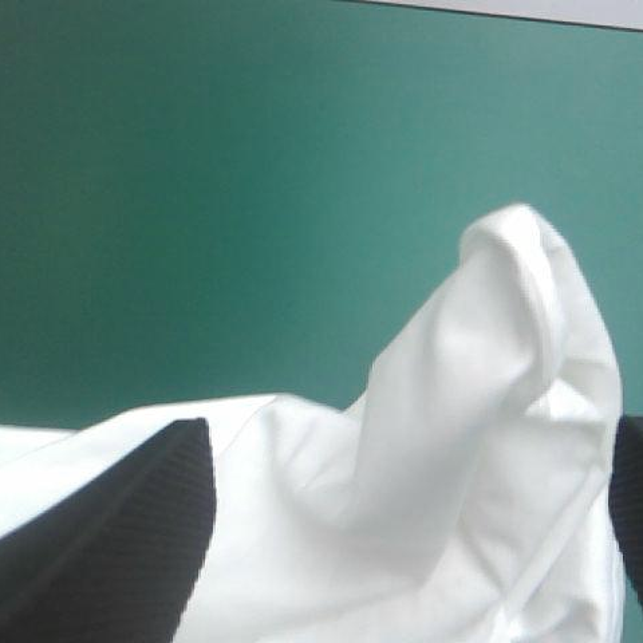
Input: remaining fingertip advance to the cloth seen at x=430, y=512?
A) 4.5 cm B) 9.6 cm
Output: B) 9.6 cm
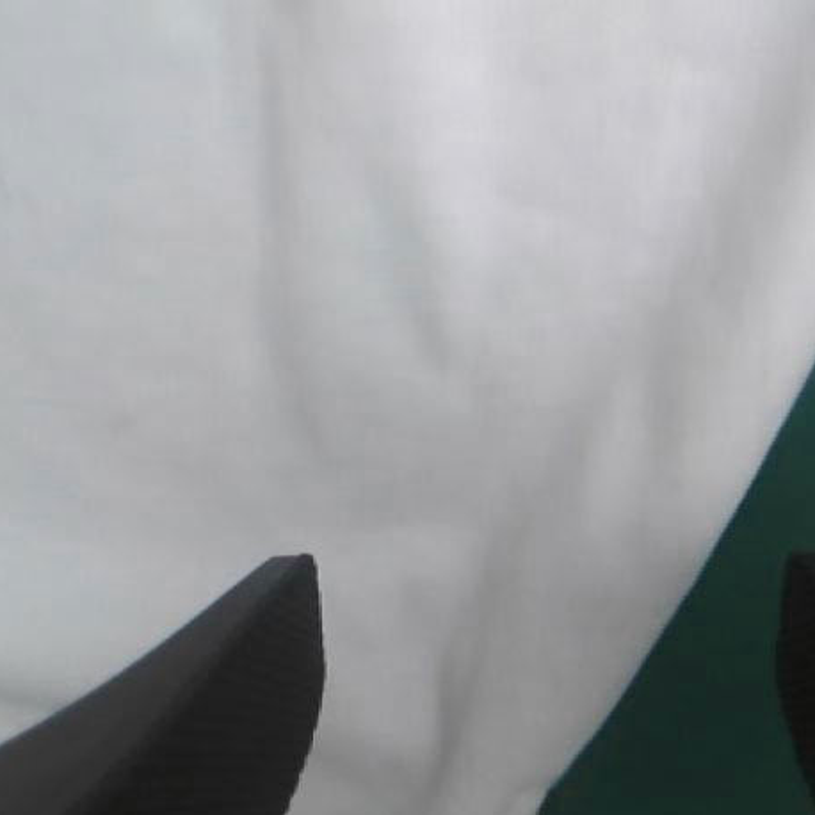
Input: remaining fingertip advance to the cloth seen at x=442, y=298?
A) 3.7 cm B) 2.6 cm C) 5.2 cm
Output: C) 5.2 cm
